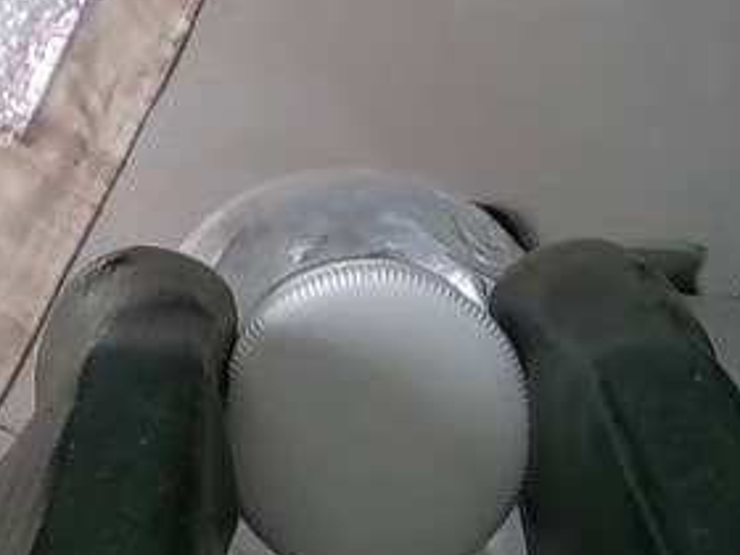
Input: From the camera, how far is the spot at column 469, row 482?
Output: The distance between the lens and the spot at column 469, row 482 is 90 millimeters.
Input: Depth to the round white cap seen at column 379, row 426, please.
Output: The round white cap seen at column 379, row 426 lies at roughly 89 millimeters from the camera.
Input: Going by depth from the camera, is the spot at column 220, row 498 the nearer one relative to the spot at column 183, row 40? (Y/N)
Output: Y
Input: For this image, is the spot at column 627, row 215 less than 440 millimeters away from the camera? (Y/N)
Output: N
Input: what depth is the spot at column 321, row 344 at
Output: The image puts the spot at column 321, row 344 at a depth of 89 millimeters.
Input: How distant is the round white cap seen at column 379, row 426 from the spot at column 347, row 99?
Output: A string stretched from the spot at column 347, row 99 to the round white cap seen at column 379, row 426 would measure 529 millimeters.
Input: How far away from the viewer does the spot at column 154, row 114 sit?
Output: In this image, the depth of the spot at column 154, row 114 is roughly 605 millimeters.
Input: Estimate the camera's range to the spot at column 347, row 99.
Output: Seen from the camera, the spot at column 347, row 99 lies at a depth of 606 millimeters.
